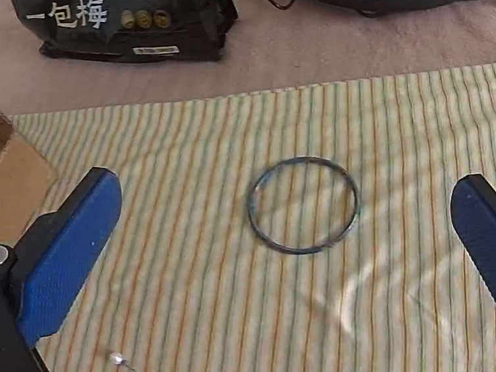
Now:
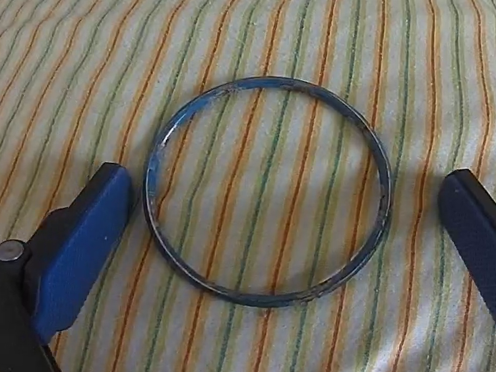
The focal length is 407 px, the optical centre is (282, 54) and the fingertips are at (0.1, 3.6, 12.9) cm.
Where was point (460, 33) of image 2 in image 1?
[388, 118]
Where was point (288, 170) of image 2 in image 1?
[312, 197]
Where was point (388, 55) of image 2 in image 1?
[352, 137]
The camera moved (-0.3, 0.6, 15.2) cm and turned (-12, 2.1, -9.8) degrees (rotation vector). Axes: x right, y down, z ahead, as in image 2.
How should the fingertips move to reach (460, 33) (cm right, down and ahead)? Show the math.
Match in image 1: (388, 118)
Lens distortion: significant, but it mostly cancels in the depth
Corrected for the turn = (388, 118) rotated by (12, -2.1, 9.8) degrees = (366, 48)
Parallax in x = 366 − 460 = -94 px
Pixels from centre = 366 − 282 = 84 px
Depth = (focal length × move right − pixels from centre × move ahead) / parallax = (407 × (-0.3) − 84 × 15.2) / (-94) = (-122.1 − 1276.8) / (-94) = -1398.9 / (-94) = 14.9 cm
Right of the camera ≈ 7.0 cm
Down from the camera ≈ -0.8 cm
Offset = (right, down, depth) − fingertips = (7.0, -0.8, 14.9) − (0.1, 3.6, 12.9) = (6.9, -4.4, 2.0) cm
Would the fingertips close on that exact spot? no
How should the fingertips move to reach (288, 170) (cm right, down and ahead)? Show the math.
Match in image 1: (312, 197)
Lens distortion: too large to triangulate
Estimated depth ≈ 11.2 cm
Right of the camera = (x − centre x) × depth / focal length = (288 − 282) × 11.2 / 407 = 0.2 cm
Down from the camera = (y − centre y) × depth / focal length = (170 − 54) × 11.2 / 407 = 3.2 cm
Offset = (right, down, depth) − fingertips = (0.2, 3.2, 11.2) − (0.1, 3.6, 12.9) = (0.1, -0.4, -1.7) cm
Would the fingertips close on that exact spot? yes
